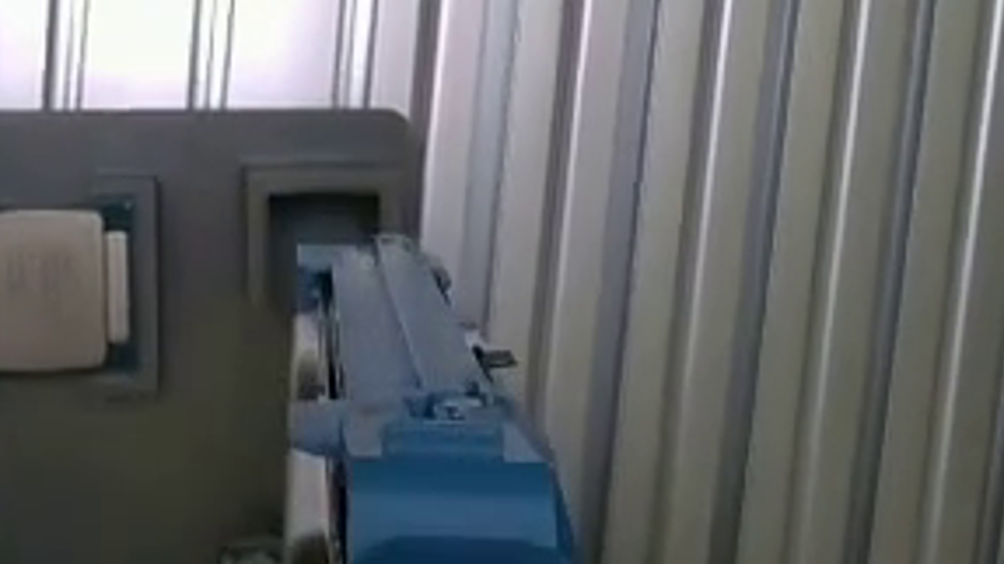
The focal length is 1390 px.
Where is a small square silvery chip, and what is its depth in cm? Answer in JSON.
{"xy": [22, 306], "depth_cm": 36.0}
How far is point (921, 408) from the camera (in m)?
0.400
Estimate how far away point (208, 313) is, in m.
0.376
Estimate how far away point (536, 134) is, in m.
0.385
